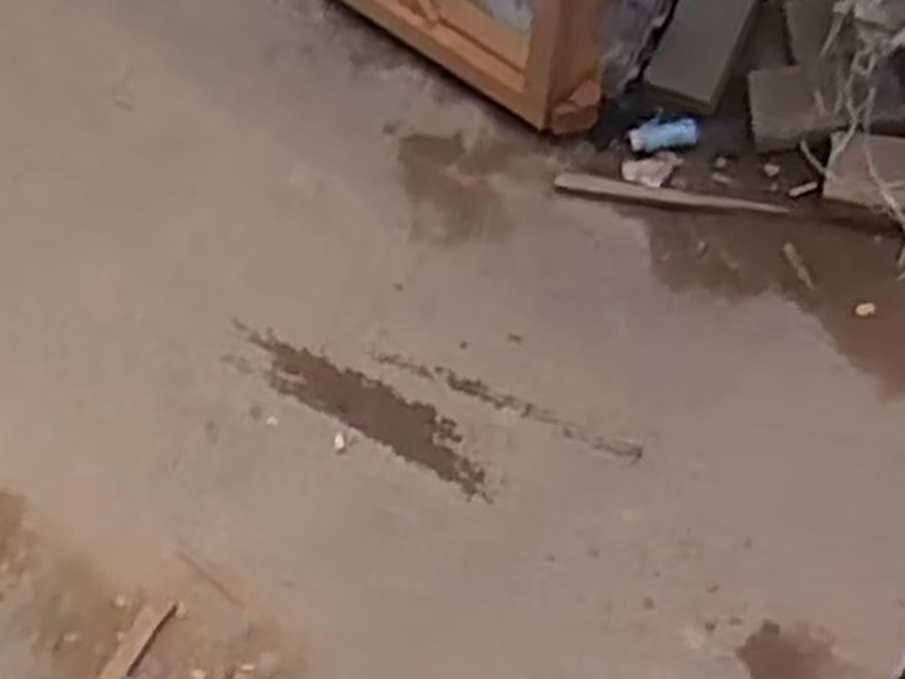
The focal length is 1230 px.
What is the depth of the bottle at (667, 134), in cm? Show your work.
Edge pixels: (628, 140), (699, 131)
Physical size ≈ 10.4 cm
Size in the image = √((699 − 628)² + (140 − 131)²) = 72 px
Depth = focal length × physical size ÷ size in the image = 1230 × 10.4 ÷ 72 = 177.7 cm
